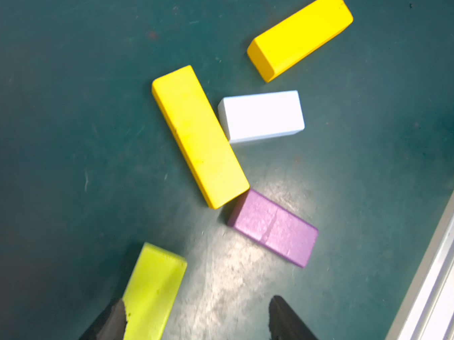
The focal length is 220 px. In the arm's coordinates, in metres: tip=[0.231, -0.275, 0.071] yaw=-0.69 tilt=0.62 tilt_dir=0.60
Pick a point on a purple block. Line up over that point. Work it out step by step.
Purple block: pixel (274, 228)
Spot straight below the gripper: (184, 267)
Gap right in the picture ≈ 0.062 m
Gap up in the picture ≈ 0.020 m
Picture right, in the arm's axes = (cos(yaw), sin(yaw)) = (cos(-0.69), sin(-0.69)) = (0.771, -0.637)
Picture up, in the arm's axes = (-sin(yaw), cos(yaw)) = (0.637, 0.771)
Move = gap right × picture right + gap up × picture up = 0.062 × (0.771, -0.637) + 0.020 × (0.637, 0.771) = (0.061, -0.024) m
New position = tip + move = (0.231, -0.275) + (0.061, -0.024) = (0.292, -0.299) m
Distance to move = √(0.061² + (-0.024)²) = 0.066 m
Lined up to begin with (within 0.02 m)? 0.066 ≥ 0.02, so no
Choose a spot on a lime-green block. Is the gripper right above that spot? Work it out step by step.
Lime-green block: pixel (154, 299)
Spot straight below the gripper: (184, 267)
Gap right in the picture ≈ -0.017 m
Gap up in the picture ≈ -0.015 m
Picture right, in the arm's axes = (cos(yaw), sin(yaw)) = (cos(-0.69), sin(-0.69)) = (0.771, -0.637)
Picture up, in the arm's axes = (-sin(yaw), cos(yaw)) = (0.637, 0.771)
Move = gap right × picture right + gap up × picture up = -0.017 × (0.771, -0.637) + (-0.015) × (0.637, 0.771) = (-0.023, -0.001) m
New position = tip + move = (0.231, -0.275) + (-0.023, -0.001) = (0.208, -0.276) m
Distance to move = √((-0.023)² + (-0.001)²) = 0.023 m
Lined up (within 0.02 m)? 0.023 ≥ 0.02, so no
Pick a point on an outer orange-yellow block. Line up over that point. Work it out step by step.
Outer orange-yellow block: pixel (301, 33)
Spot straight below the gripper: (184, 267)
Gap right in the picture ≈ 0.088 m
Gap up in the picture ≈ 0.154 m
Picture right, in the arm's axes = (cos(yaw), sin(yaw)) = (cos(-0.69), sin(-0.69)) = (0.771, -0.637)
Picture up, in the arm's axes = (-sin(yaw), cos(yaw)) = (0.637, 0.771)
Move = gap right × picture right + gap up × picture up = 0.088 × (0.771, -0.637) + 0.154 × (0.637, 0.771) = (0.166, 0.063) m
New position = tip + move = (0.231, -0.275) + (0.166, 0.063) = (0.397, -0.212) m
Distance to move = √(0.166² + 0.063²) = 0.178 m
Lined up to begin with (within 0.02 m)? 0.178 ≥ 0.02, so no
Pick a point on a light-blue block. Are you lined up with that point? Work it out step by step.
Light-blue block: pixel (260, 115)
Spot straight below the gripper: (184, 267)
Gap right in the picture ≈ 0.055 m
Gap up in the picture ≈ 0.093 m
Picture right, in the arm's axes = (cos(yaw), sin(yaw)) = (cos(-0.69), sin(-0.69)) = (0.771, -0.637)
Picture up, in the arm's axes = (-sin(yaw), cos(yaw)) = (0.637, 0.771)
Move = gap right × picture right + gap up × picture up = 0.055 × (0.771, -0.637) + 0.093 × (0.637, 0.771) = (0.102, 0.037) m
New position = tip + move = (0.231, -0.275) + (0.102, 0.037) = (0.333, -0.238) m
Distance to move = √(0.102² + 0.037²) = 0.109 m
Lined up (within 0.02 m)? 0.109 ≥ 0.02, so no
